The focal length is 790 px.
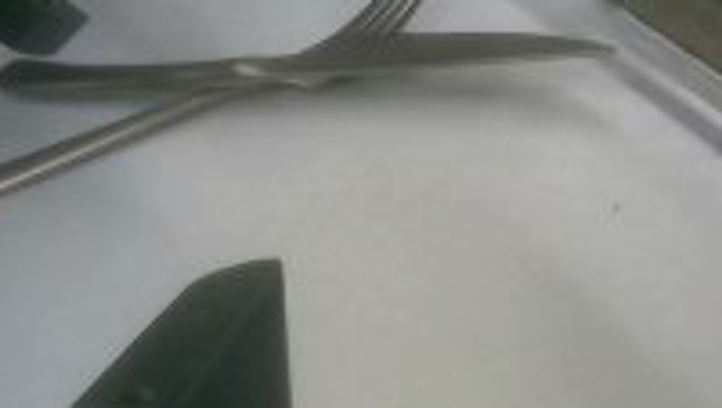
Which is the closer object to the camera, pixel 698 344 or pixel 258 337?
pixel 258 337

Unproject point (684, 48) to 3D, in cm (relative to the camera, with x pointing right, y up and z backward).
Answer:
(10.8, 5.2, -25.5)

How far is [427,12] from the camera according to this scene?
29.8 centimetres

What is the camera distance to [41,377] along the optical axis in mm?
247

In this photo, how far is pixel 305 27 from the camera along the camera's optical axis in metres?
0.307

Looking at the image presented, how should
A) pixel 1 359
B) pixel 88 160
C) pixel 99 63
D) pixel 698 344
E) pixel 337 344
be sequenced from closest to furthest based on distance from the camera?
1. pixel 698 344
2. pixel 337 344
3. pixel 1 359
4. pixel 88 160
5. pixel 99 63

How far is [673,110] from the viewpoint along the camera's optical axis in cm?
24.6

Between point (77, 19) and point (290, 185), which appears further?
point (290, 185)

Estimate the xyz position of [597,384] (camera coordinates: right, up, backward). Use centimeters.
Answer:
(6.3, -4.8, -20.2)

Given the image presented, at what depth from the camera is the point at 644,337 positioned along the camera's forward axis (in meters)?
0.206

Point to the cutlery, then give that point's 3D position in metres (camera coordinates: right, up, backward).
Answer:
(297, 63), at (-0.021, 0.048, -0.279)

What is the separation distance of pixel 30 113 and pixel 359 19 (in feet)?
0.420

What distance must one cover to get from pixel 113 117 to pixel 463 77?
5.06 inches

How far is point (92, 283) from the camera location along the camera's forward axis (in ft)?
0.860

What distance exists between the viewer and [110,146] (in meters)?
0.293

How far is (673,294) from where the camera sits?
211mm

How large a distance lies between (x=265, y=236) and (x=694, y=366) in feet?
0.447

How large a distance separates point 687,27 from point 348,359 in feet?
0.494
